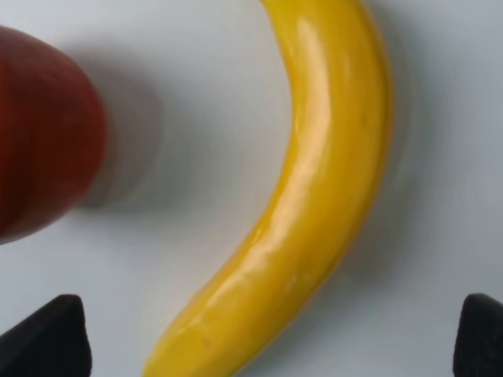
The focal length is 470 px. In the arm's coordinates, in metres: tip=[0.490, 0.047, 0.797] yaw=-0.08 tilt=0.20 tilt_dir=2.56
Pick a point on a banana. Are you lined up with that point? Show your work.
Banana: pixel (314, 197)
Going straight down, the gripper lands at: (285, 243)
Error right in the picture ≈ 0.010 m
Error up in the picture ≈ 0.017 m
Picture right, in the arm's axes = (cos(yaw), sin(yaw)) = (cos(-0.08), sin(-0.08)) = (0.997, -0.080)
Picture up, in the arm's axes = (-sin(yaw), cos(yaw)) = (0.080, 0.997)
Move = error right · picture right + error up · picture up = 0.010 · (0.997, -0.080) + 0.017 · (0.080, 0.997) = (0.011, 0.016) m
New position = tip + move = (0.490, 0.047) + (0.011, 0.016) = (0.501, 0.063) m
Length of the move = √(0.011² + 0.016²) = 0.019 m
Lined up (within 0.02 m)? 0.019 < 0.02, so yes
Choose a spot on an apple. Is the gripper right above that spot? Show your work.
Apple: pixel (39, 133)
Going straight down, the gripper lands at: (285, 243)
Error right in the picture ≈ -0.075 m
Error up in the picture ≈ 0.039 m
Picture right, in the arm's axes = (cos(yaw), sin(yaw)) = (cos(-0.08), sin(-0.08)) = (0.997, -0.080)
Picture up, in the arm's axes = (-sin(yaw), cos(yaw)) = (0.080, 0.997)
Move = error right · picture right + error up · picture up = -0.075 · (0.997, -0.080) + 0.039 · (0.080, 0.997) = (-0.072, 0.045) m
New position = tip + move = (0.490, 0.047) + (-0.072, 0.045) = (0.418, 0.092) m
Length of the move = √((-0.072)² + 0.045²) = 0.085 m
Lined up (within 0.02 m)? 0.085 ≥ 0.02, so no
